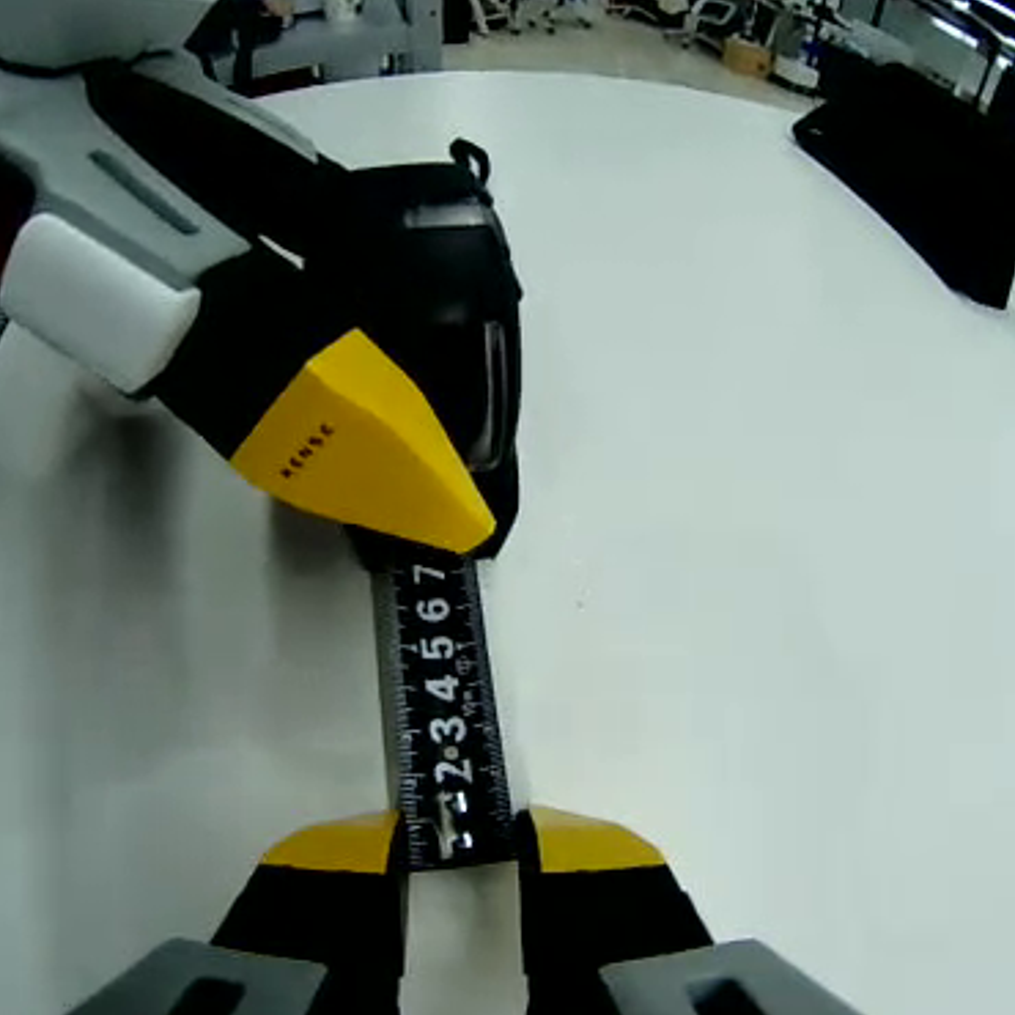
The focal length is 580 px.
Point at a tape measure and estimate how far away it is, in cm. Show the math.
Pixel: (443, 736)
Opposite edges: (386, 722), (494, 705)
Apparent span = √((494 - 386)² + (722 - 705)²) = 109 px
Actual span ≈ 2.4 cm
Depth = focal length × actual span / apparent span = 580 × 2.4 / 109 = 12.8 cm
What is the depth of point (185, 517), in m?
0.164
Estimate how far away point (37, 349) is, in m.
0.212
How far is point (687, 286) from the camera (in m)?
0.219
